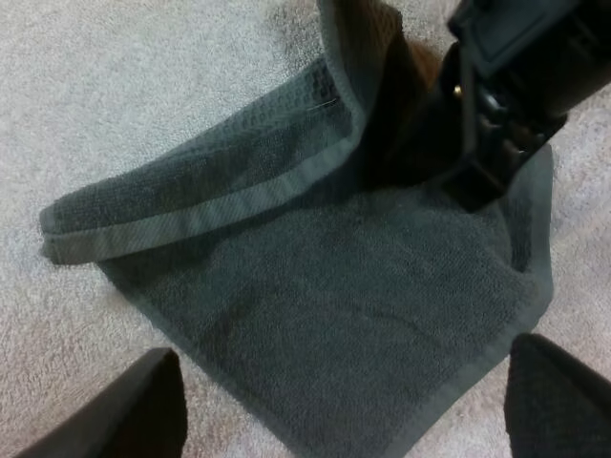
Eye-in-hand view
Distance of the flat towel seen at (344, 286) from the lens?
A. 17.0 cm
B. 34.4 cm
B
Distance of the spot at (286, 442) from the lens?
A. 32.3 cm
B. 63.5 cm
A
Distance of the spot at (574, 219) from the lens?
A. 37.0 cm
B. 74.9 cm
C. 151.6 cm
A
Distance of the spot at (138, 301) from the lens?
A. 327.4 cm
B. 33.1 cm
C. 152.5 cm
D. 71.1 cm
B
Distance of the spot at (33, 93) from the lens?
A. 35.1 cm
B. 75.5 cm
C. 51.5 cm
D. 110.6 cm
A
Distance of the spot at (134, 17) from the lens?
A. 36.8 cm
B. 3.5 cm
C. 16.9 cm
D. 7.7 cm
A
